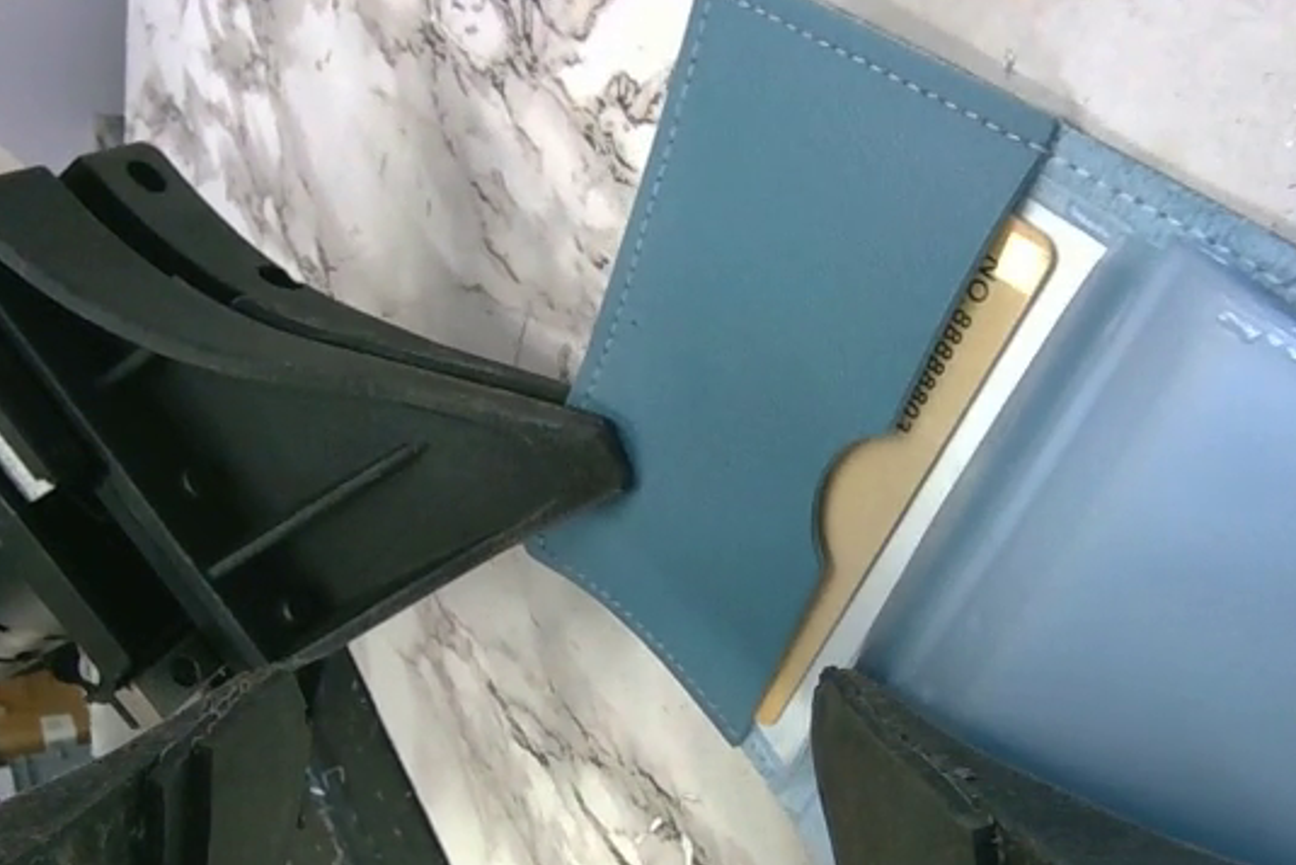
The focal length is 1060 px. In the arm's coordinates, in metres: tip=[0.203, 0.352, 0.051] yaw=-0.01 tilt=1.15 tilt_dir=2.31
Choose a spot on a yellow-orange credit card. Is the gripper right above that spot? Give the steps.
Yellow-orange credit card: pixel (875, 478)
Spot straight below the gripper: (742, 657)
Gap right in the picture ≈ 0.028 m
Gap up in the picture ≈ 0.030 m
Picture right, in the arm's axes = (cos(yaw), sin(yaw)) = (cos(-0.01), sin(-0.01)) = (1.000, -0.010)
Picture up, in the arm's axes = (-sin(yaw), cos(yaw)) = (0.010, 1.000)
Move = gap right · picture right + gap up · picture up = 0.028 · (1.000, -0.010) + 0.030 · (0.010, 1.000) = (0.028, 0.030) m
Target = tip + move = (0.203, 0.352) + (0.028, 0.030) = (0.231, 0.382) m
Distance to move = √(0.028² + 0.030²) = 0.041 m
Lined up (within 0.02 m)? 0.041 ≥ 0.02, so no
